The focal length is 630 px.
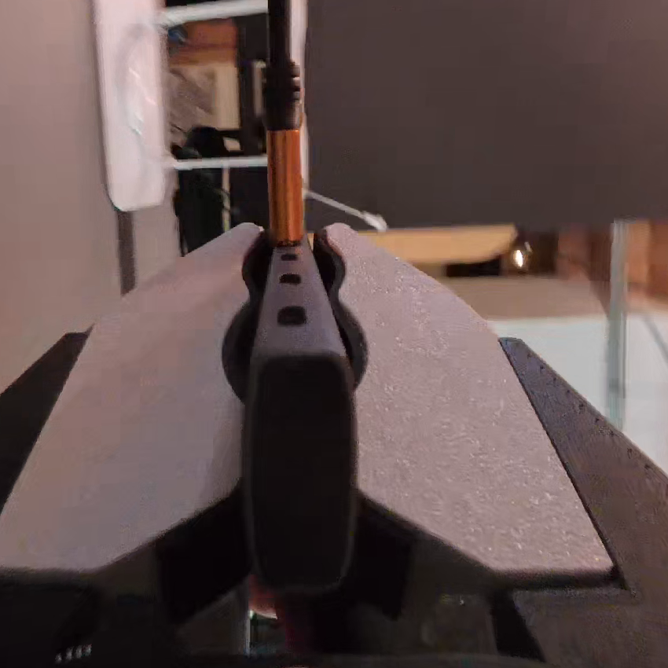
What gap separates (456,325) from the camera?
10.0 centimetres

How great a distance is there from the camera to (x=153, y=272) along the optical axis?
654 millimetres

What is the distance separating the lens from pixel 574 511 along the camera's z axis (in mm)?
75

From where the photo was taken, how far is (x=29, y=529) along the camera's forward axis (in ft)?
0.222

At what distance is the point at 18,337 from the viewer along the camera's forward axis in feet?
1.229

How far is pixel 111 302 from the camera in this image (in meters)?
0.535

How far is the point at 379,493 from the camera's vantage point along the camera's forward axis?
7.4cm

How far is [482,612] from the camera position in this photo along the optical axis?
65 mm
